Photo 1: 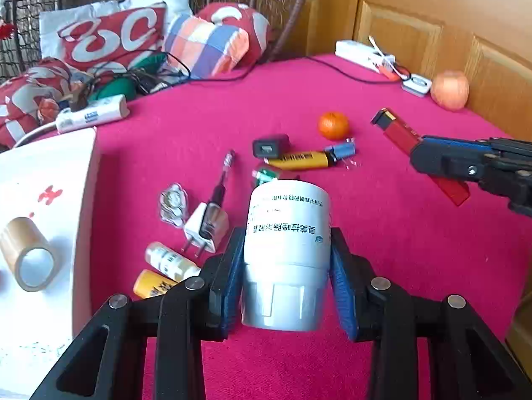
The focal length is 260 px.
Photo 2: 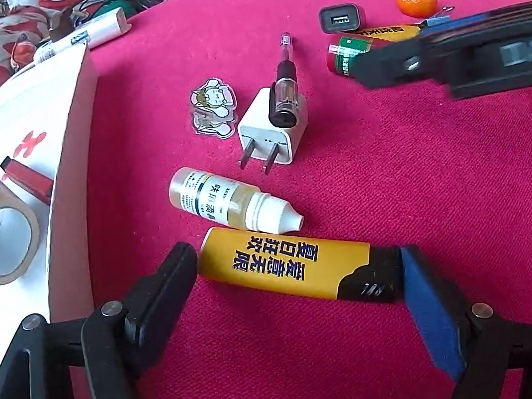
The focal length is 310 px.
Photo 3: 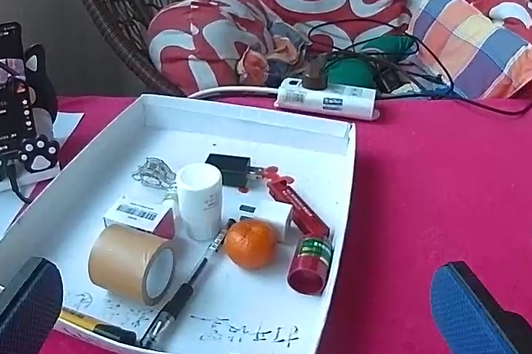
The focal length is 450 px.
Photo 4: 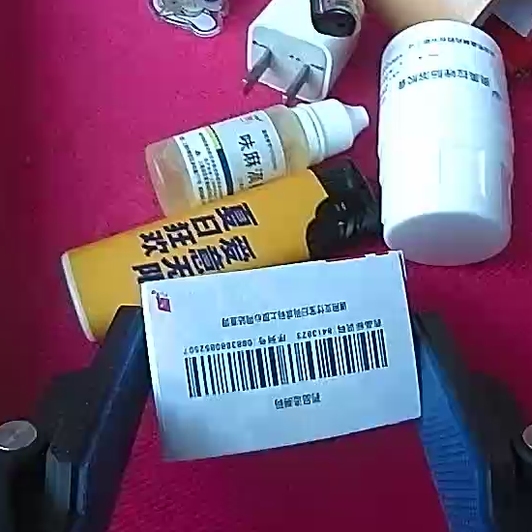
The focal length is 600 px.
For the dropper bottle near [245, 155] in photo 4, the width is 18 millimetres.
